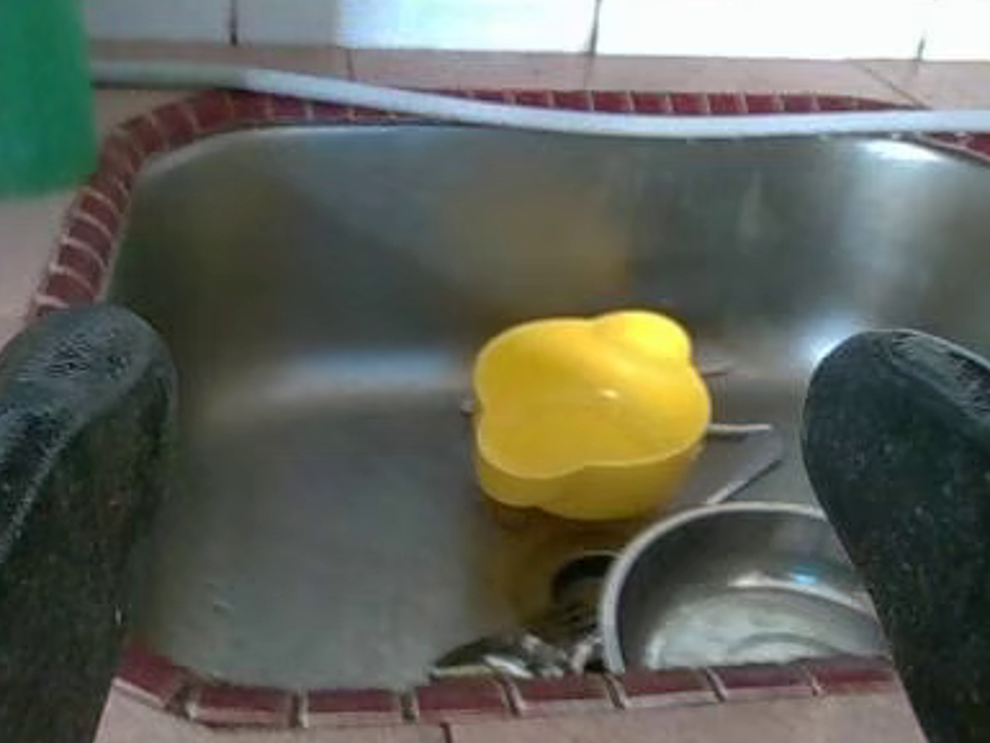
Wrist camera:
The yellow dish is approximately 10 centimetres in width.
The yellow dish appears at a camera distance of 48 centimetres.
